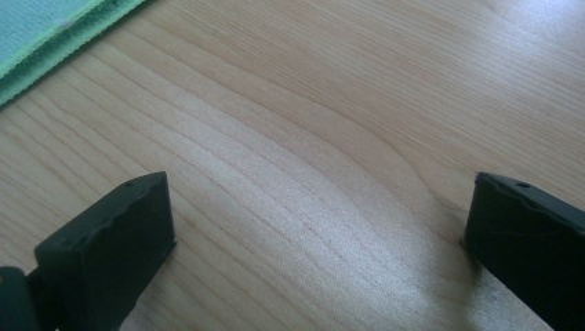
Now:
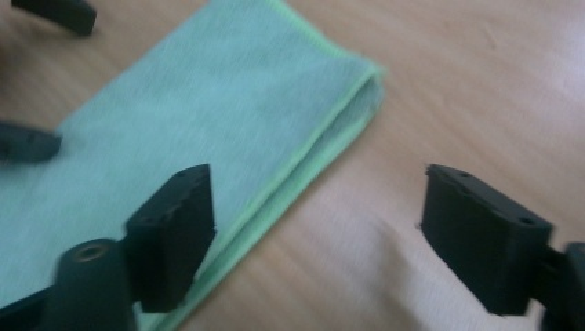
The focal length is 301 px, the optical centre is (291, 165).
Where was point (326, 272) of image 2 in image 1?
[175, 45]
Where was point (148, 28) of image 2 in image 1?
out of view
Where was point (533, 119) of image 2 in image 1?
out of view
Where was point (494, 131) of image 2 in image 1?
out of view
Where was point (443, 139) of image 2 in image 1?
out of view
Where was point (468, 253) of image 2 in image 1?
on the gripper
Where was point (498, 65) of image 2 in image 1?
out of view
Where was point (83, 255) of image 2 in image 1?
on the gripper
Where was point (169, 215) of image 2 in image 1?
on the gripper
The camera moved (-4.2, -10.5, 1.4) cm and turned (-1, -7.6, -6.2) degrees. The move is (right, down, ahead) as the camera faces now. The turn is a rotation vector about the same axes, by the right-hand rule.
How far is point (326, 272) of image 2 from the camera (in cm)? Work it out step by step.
In image 1: (175, 45)
Lens distortion: small
Corrected for the turn = (175, 45) rotated by (1, 7.6, 6.2) degrees = (231, 34)
Disparity in y = 34 − 272 = -238 px
Pixels from centre = 34 − 165 = -131 px
Depth = (focal length × move down − pixels from centre × move ahead) ÷ disparity = (301 × (-10.5) − (-131) × 1.4) ÷ (-238) = (-3160.5 − (-183.4)) ÷ (-238) = -2977.1 ÷ (-238) = 12.5 cm
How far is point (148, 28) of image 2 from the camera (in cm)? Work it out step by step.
In image 1: out of view, so can't triangulate
Depth ≈ 20.0 cm
